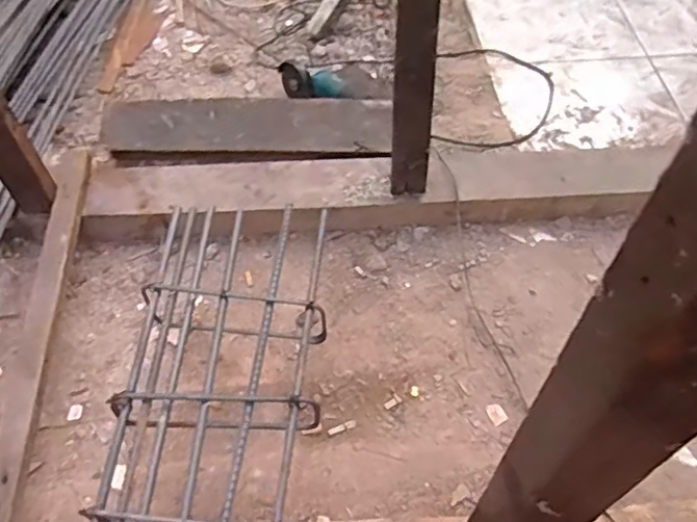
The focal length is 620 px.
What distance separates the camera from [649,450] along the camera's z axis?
35.9cm

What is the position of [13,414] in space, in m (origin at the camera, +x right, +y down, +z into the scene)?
(-0.469, 0.214, 0.856)

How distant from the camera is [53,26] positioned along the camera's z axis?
5.386 feet

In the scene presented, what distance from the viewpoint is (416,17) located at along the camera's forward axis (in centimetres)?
86.9

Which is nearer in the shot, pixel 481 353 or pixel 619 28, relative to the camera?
pixel 481 353

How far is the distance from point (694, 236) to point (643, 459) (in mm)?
195

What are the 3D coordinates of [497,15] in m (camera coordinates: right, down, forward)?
(0.398, -0.655, 1.688)

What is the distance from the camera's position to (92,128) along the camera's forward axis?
1.416 metres

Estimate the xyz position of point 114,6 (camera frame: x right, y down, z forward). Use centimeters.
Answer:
(-65.2, -70.8, 176.0)

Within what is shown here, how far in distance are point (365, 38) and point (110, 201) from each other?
88.4 centimetres

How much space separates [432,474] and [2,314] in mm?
798

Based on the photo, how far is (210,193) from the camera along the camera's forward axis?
3.778 feet

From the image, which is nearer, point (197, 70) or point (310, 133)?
point (310, 133)

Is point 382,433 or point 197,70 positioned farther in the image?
point 197,70

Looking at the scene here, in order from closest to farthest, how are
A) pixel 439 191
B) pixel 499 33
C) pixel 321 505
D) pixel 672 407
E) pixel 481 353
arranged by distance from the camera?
1. pixel 672 407
2. pixel 321 505
3. pixel 481 353
4. pixel 439 191
5. pixel 499 33

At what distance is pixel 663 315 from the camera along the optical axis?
249 mm

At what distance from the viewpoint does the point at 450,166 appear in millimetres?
1170

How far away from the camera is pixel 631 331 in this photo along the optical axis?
10.82 inches

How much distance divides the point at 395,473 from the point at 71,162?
819 millimetres

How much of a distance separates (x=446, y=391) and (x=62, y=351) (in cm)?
65.5

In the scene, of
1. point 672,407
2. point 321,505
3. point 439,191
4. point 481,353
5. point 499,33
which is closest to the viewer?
point 672,407

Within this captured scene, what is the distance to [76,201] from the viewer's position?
1.120 metres

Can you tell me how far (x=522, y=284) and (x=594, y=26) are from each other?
0.891 meters
